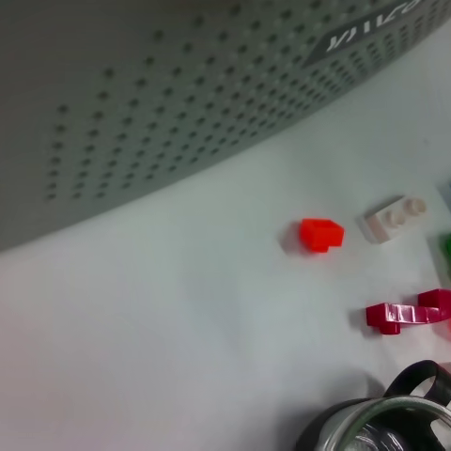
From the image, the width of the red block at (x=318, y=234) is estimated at 2.1 cm.
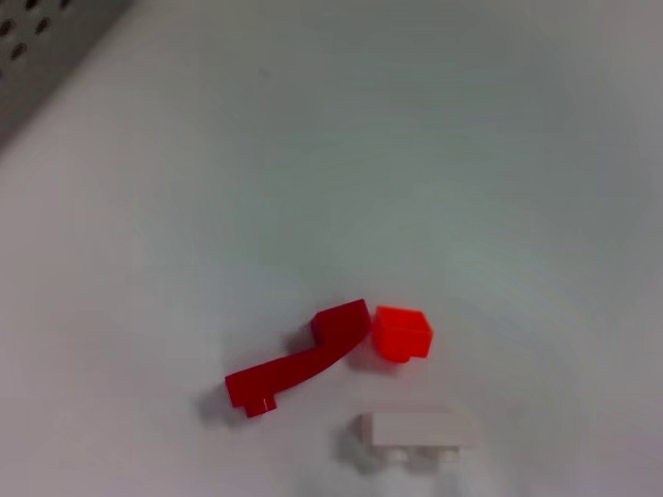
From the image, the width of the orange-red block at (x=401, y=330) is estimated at 1.8 cm.
